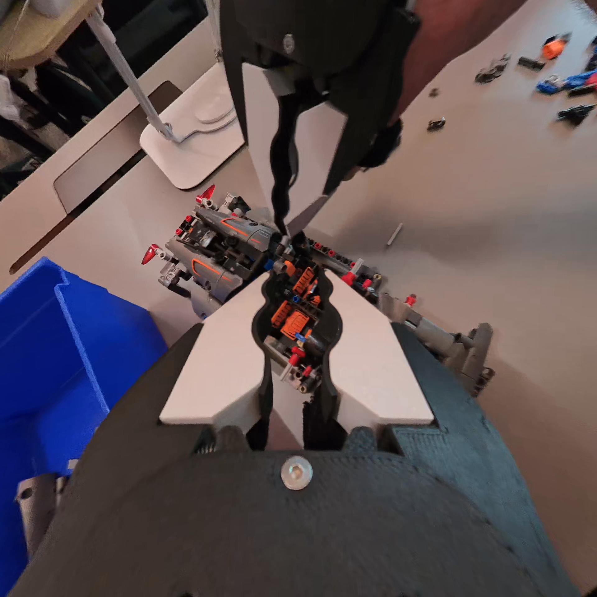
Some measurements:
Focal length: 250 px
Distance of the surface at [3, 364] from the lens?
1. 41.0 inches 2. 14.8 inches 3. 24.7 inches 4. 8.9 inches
4. 8.9 inches
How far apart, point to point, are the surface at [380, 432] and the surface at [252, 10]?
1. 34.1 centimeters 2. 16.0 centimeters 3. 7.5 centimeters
2. 16.0 centimeters
